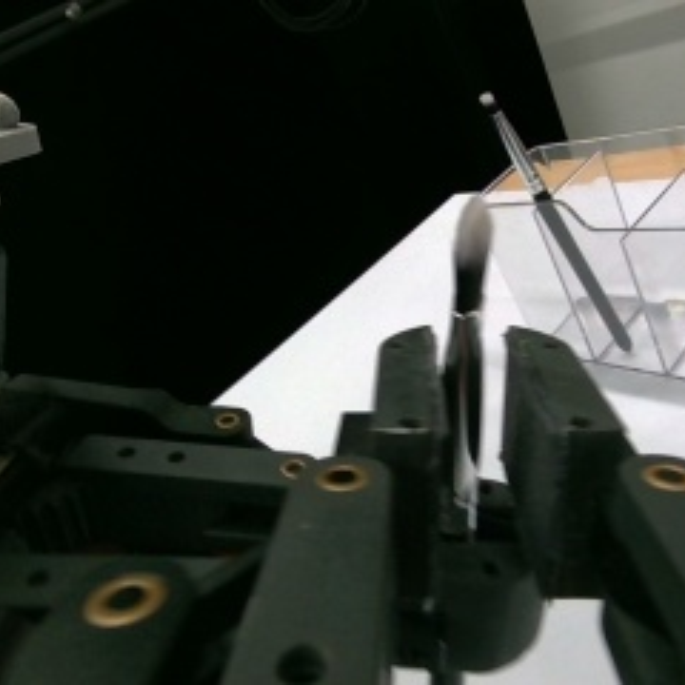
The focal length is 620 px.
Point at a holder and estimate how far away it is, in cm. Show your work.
Position in the image: (669, 204)
Edges: (628, 136), (662, 376)
Size in the image = sqrt((662 - 628)**2 + (376 - 136)**2) = 242 px
True size ~ 11.7 cm
Depth = focal length * true size / size in the image = 620 * 11.7 / 242 = 30.0 cm
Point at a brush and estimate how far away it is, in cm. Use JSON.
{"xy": [543, 201], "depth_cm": 27.8}
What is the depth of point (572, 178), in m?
0.326
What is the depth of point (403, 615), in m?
0.083
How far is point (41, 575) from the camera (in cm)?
9.5
